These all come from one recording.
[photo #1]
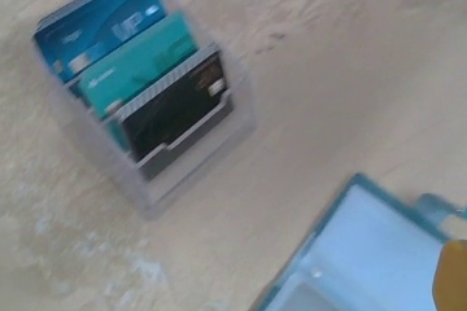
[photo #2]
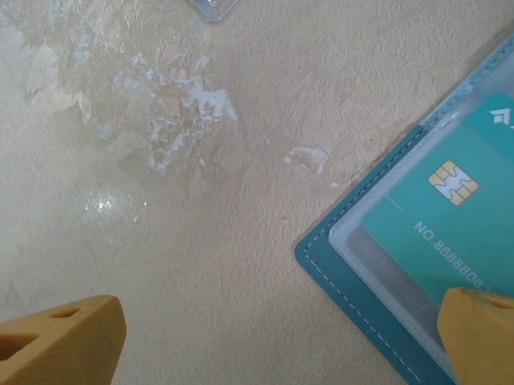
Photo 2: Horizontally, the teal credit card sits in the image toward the right.
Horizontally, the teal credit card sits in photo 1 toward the left.
